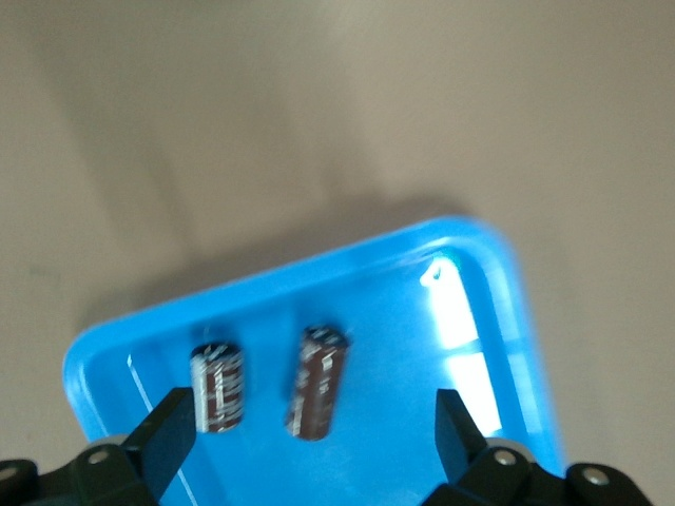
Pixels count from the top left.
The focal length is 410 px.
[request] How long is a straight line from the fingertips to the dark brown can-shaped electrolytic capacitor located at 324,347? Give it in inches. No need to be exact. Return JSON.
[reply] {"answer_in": 2}
